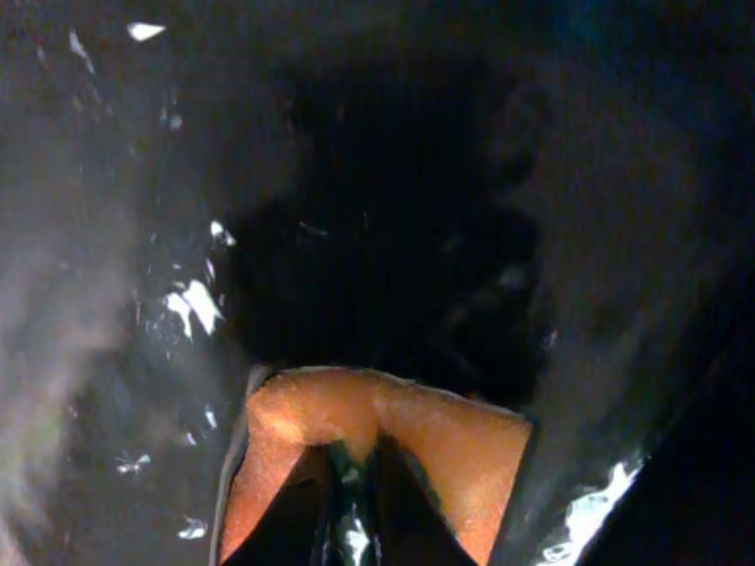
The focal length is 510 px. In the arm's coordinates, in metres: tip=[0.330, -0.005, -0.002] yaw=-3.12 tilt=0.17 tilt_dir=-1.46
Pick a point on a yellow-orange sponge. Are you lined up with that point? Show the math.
Yellow-orange sponge: pixel (452, 448)
Spot straight below the gripper: (348, 464)
Gap right in the image: about 0.018 m
Gap up in the image: about 0.007 m
Image right, in the arm's axes = (cos(yaw), sin(yaw)) = (cos(-3.12), sin(-3.12)) = (-1.000, -0.022)
Image up, in the arm's axes = (-sin(yaw), cos(yaw)) = (0.022, -1.000)
Move = gap right * image right + gap up * image up = 0.018 * (-1.000, -0.022) + 0.007 * (0.022, -1.000) = (-0.018, -0.007) m
Target = tip + move = (0.330, -0.005) + (-0.018, -0.007) = (0.312, -0.012) m
Length of the move = sqrt((-0.018)^2 + (-0.007)^2) = 0.019 m
Lined up (within 0.02 m)? 0.019 < 0.02, so yes
